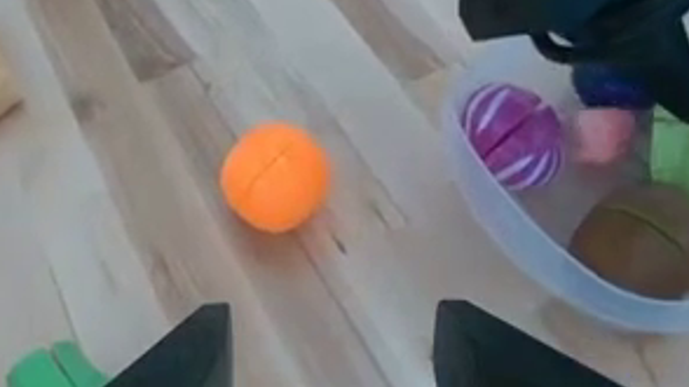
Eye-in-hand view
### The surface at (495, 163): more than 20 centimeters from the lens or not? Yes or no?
Yes.

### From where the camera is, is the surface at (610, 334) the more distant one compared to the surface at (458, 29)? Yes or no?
No.

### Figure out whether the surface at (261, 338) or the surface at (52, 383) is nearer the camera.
surface at (52, 383)

